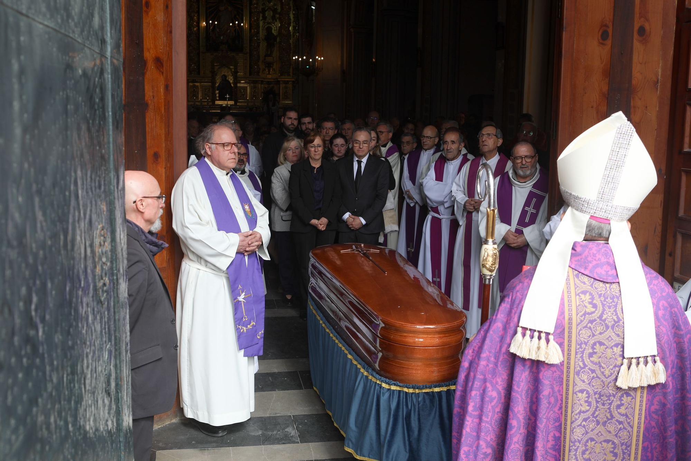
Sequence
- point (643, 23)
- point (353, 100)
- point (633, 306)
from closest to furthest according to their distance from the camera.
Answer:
point (633, 306) → point (643, 23) → point (353, 100)

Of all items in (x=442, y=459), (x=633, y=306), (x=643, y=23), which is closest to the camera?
(x=633, y=306)

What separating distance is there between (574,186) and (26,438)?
6.19ft

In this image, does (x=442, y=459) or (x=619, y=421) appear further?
(x=442, y=459)

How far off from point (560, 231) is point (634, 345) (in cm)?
42

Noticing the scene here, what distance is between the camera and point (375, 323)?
3131 millimetres

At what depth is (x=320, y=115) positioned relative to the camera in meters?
20.4

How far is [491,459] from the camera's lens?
2.24m

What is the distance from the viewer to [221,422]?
387cm

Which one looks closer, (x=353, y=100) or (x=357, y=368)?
(x=357, y=368)

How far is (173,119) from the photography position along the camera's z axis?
155 inches

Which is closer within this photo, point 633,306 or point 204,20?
point 633,306

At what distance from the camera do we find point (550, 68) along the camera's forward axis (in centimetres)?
812

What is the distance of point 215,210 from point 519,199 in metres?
2.56

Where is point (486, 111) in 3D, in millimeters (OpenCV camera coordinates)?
(2723, -2297, 12531)

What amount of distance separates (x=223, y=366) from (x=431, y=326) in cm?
152

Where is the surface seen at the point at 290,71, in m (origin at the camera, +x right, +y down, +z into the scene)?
(-1.75, -5.06, 20.64)

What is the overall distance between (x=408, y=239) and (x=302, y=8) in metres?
15.4

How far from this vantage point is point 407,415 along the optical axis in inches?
120

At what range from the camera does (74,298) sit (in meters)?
0.63

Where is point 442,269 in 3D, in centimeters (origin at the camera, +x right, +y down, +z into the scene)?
(93, 38, 621)

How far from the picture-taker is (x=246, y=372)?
3.97 m

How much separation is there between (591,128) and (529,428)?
1023mm
